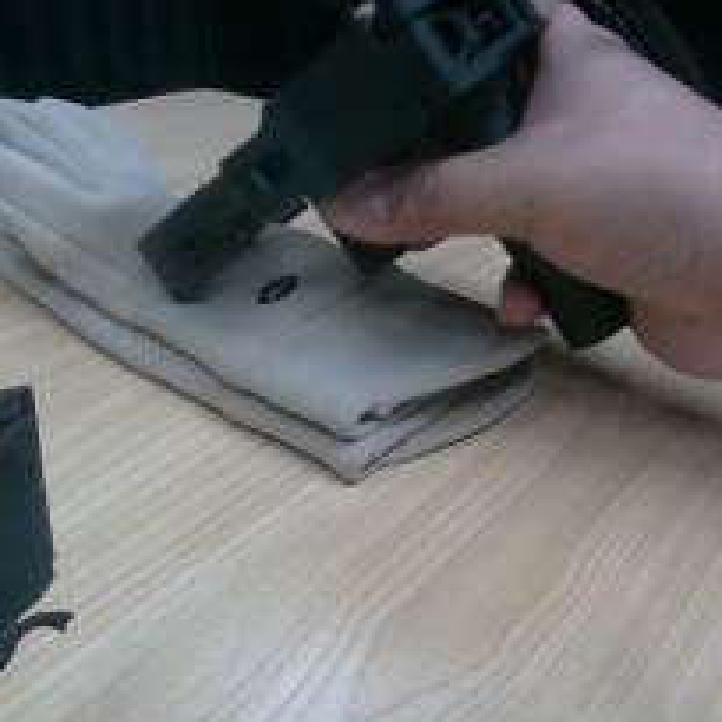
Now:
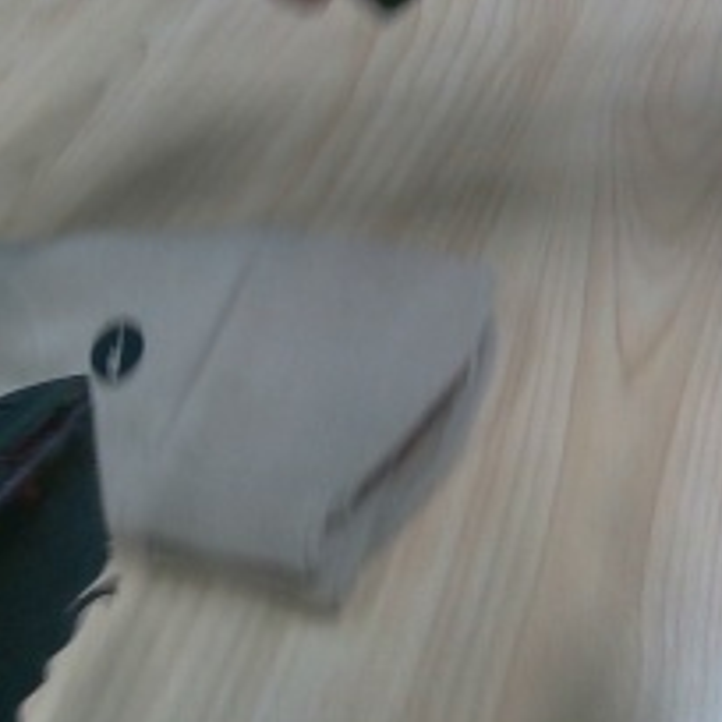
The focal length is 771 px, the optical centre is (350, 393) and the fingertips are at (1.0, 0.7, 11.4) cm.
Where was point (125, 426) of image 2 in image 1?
[262, 322]
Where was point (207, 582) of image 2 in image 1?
[267, 442]
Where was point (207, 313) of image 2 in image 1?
[338, 291]
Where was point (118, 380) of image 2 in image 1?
[270, 301]
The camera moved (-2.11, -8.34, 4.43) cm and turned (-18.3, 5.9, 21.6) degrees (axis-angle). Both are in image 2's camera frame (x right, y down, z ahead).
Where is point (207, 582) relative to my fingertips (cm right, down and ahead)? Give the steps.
In image 1: (267, 442)
Lens distortion: small
Corrected for the turn = (267, 442) rotated by (18.3, -5.9, -21.6) degrees = (161, 240)
Shift in y = 240 - 582 = -342 px
Pixels from centre = 240 - 393 = -153 px
Depth = (focal length * move down - pixels from centre * move ahead) / shift = (771 * (-8.34) - (-153) * 4.43) / (-342) = (-6430.14 - (-677.79)) / (-342) = -5752.35 / (-342) = 16.8 cm
Right of the camera = (x - centre x) * depth / focal length = (207 - 350) * 16.8 / 771 = -3.1 cm
Down from the camera = (y - centre y) * depth / focal length = (582 - 393) * 16.8 / 771 = 4.1 cm
Offset = (right, down, depth) - fingertips = (-3.1, 4.1, 16.8) - (1.0, 0.7, 11.4) = (-4.1, 3.4, 5.4) cm
Between the fingers? no
